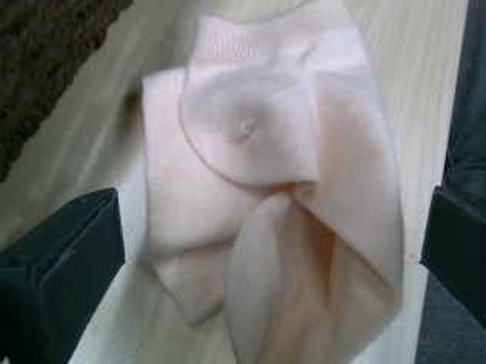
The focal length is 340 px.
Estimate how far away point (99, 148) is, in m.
0.135
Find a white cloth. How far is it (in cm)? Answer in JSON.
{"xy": [274, 220], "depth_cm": 11.1}
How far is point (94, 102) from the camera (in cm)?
13.9
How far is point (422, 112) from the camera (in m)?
0.172
